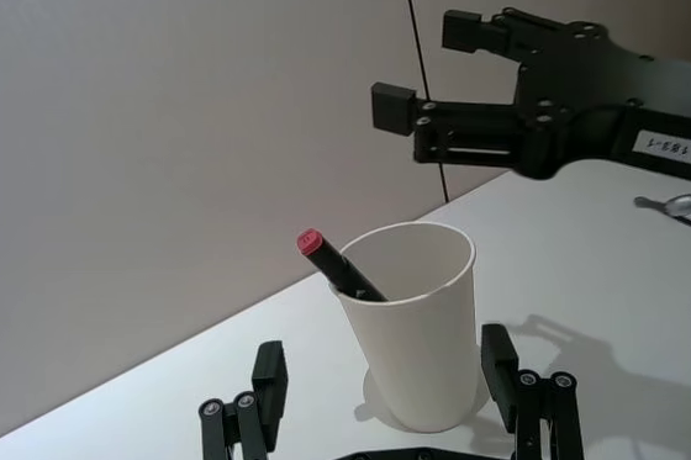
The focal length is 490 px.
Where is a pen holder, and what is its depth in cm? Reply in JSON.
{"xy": [417, 337], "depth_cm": 25.2}
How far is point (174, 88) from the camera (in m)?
0.397
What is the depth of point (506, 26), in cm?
23.2
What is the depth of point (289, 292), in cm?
48.2
